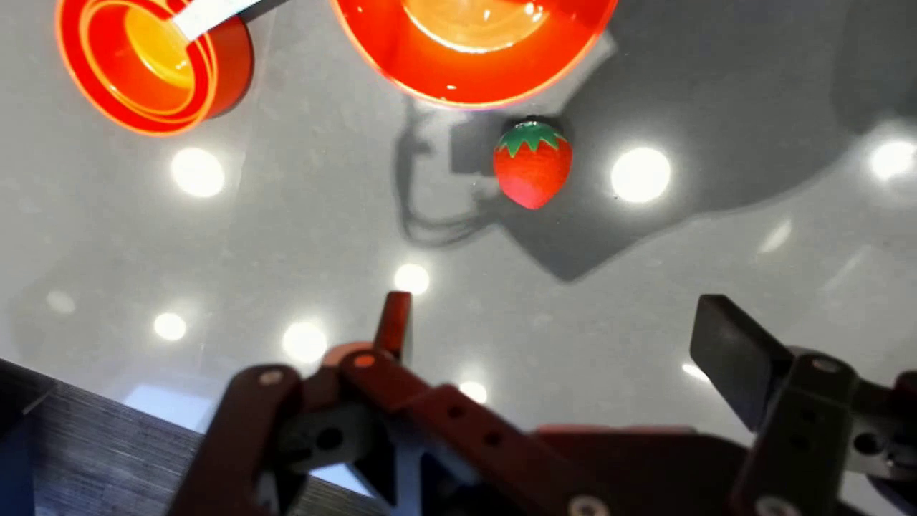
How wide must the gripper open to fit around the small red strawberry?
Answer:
4.6 cm
